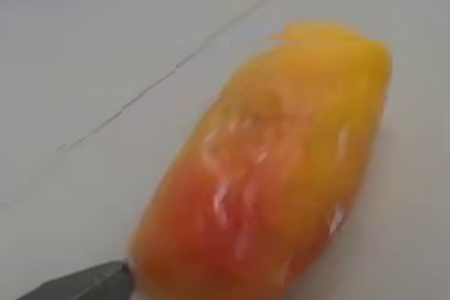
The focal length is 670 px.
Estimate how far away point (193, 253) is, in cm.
18.3
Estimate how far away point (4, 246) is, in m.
0.245
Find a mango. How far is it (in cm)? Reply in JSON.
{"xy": [259, 188], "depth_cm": 18.2}
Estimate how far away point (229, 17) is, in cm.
30.8
